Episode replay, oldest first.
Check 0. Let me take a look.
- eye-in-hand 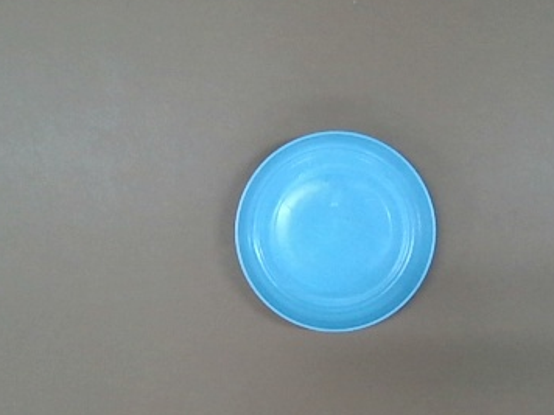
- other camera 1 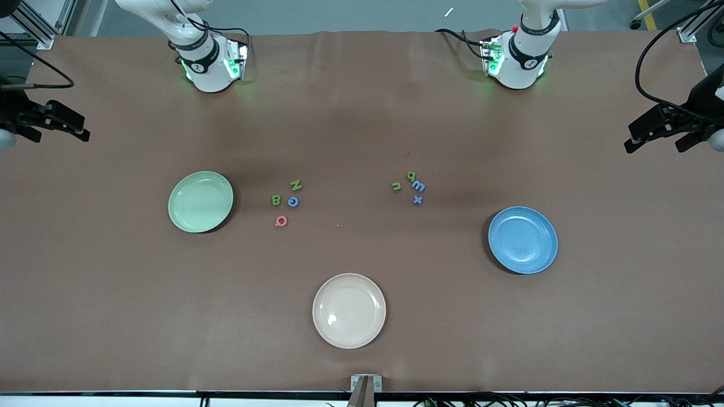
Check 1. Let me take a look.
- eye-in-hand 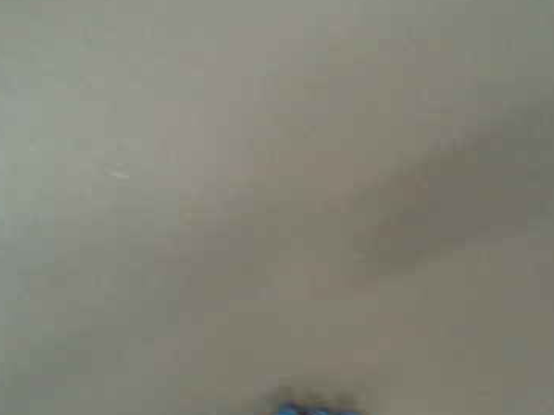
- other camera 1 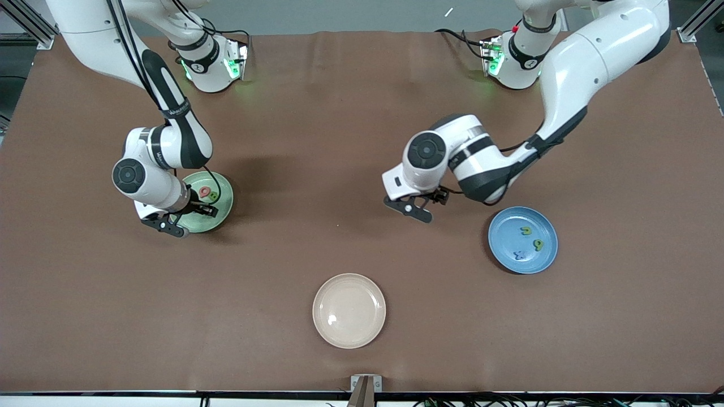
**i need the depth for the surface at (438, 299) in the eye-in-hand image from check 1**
24.1 cm.

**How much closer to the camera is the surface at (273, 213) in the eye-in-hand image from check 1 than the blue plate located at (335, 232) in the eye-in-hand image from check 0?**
37.9 cm.

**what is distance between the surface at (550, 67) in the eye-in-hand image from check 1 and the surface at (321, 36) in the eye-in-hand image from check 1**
8.3 cm.

